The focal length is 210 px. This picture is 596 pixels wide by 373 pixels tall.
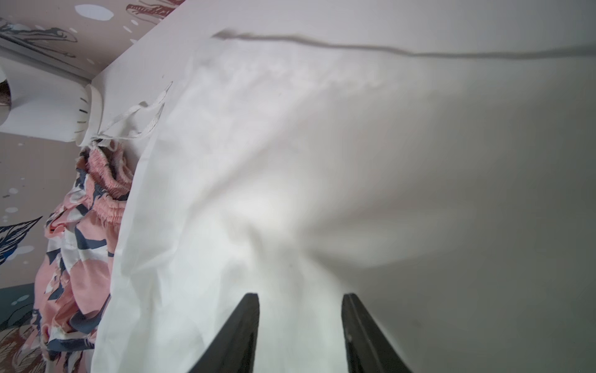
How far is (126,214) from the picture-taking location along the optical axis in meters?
0.202

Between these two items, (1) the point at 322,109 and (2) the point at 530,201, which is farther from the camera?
(1) the point at 322,109

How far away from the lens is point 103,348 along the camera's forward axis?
185mm

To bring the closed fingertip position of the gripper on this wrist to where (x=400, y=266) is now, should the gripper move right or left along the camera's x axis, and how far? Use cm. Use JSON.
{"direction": "right", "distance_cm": 4.7}

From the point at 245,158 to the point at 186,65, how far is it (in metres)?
0.152

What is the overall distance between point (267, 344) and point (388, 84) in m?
0.155

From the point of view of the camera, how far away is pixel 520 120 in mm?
80

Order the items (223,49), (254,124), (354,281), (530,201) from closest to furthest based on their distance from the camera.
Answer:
(530,201) → (354,281) → (254,124) → (223,49)

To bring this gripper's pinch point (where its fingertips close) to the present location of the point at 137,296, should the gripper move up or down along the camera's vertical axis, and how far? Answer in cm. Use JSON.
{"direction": "down", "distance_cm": 4.1}

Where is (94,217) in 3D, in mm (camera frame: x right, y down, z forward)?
(-231, 35, 237)

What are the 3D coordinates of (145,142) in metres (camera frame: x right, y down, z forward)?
(-0.191, -0.049, 0.261)

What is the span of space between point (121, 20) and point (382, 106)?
16.81 inches

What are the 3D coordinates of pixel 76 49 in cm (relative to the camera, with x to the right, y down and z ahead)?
(-41.3, -23.5, 38.8)

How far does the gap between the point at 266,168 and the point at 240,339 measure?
90 millimetres

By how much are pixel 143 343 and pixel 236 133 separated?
181mm

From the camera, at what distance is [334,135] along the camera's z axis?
0.394ft

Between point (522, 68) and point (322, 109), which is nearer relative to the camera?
point (522, 68)

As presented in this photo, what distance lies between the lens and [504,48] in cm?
8.5

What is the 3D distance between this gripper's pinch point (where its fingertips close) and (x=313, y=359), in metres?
0.044

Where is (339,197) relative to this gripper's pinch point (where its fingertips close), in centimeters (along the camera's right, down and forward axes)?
(2.2, -4.4, 1.9)

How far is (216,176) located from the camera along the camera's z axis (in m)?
0.163

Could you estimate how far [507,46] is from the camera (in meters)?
0.085

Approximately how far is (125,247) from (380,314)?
21.7 cm

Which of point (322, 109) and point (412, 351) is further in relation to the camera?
point (322, 109)

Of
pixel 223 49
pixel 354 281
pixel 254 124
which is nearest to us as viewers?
pixel 354 281

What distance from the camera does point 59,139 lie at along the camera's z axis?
38.0cm

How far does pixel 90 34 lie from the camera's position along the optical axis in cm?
35.5
